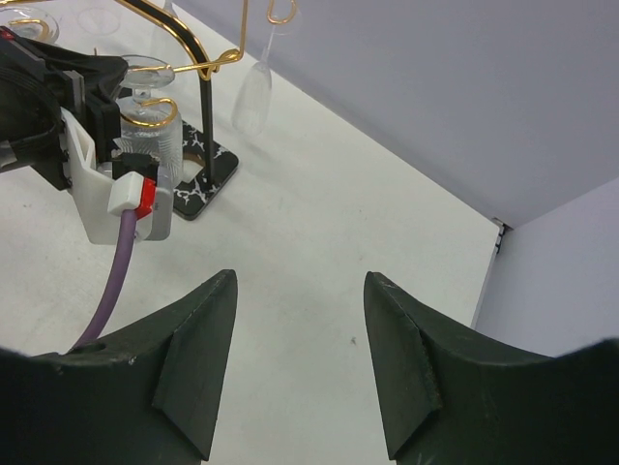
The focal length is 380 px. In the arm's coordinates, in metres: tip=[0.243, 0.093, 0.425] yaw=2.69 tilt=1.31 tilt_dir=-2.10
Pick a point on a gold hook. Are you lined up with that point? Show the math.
Gold hook: at (272, 19)
Spot straight below the gripper: (215, 367)
Error right in the image ≈ 0.004 m
Error up in the image ≈ 0.341 m
Image right, in the arm's axes = (cos(yaw), sin(yaw)) = (cos(2.69), sin(2.69)) = (-0.900, 0.436)
Image up, in the arm's axes = (-sin(yaw), cos(yaw)) = (-0.436, -0.900)
Move = error right × image right + error up × image up = 0.004 × (-0.900, 0.436) + 0.341 × (-0.436, -0.900) = (-0.152, -0.305) m
New position = tip + move = (0.243, 0.093) + (-0.152, -0.305) = (0.091, -0.212) m
Distance to move = √((-0.152)² + (-0.305)²) = 0.341 m
Lined up (within 0.02 m)? 0.341 ≥ 0.02, so no
